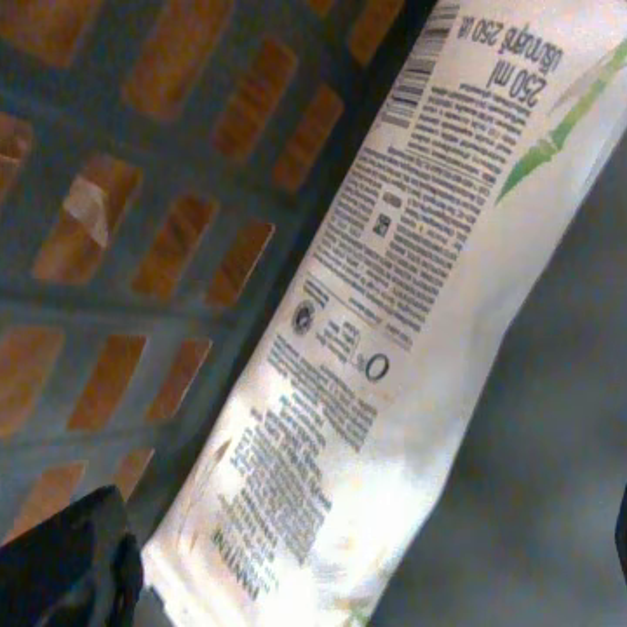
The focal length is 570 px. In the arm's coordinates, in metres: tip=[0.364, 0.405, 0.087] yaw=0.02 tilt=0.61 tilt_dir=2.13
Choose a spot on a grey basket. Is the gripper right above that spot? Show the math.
Grey basket: at (26, 227)
Where the gripper would land: (410, 485)
Offset right in the picture ≈ -0.061 m
Offset up in the picture ≈ 0.049 m
Picture right, in the arm's axes = (cos(yaw), sin(yaw)) = (cos(0.02), sin(0.02)) = (1.000, 0.020)
Picture up, in the arm's axes = (-sin(yaw), cos(yaw)) = (-0.020, 1.000)
Move = offset right × picture right + offset up × picture up = -0.061 × (1.000, 0.020) + 0.049 × (-0.020, 1.000) = (-0.062, 0.048) m
Goal = tip + move = (0.364, 0.405) + (-0.062, 0.048) = (0.302, 0.453) m
Length of the move = √((-0.062)² + 0.048²) = 0.078 m
Lined up (within 0.02 m)? 0.078 ≥ 0.02, so no
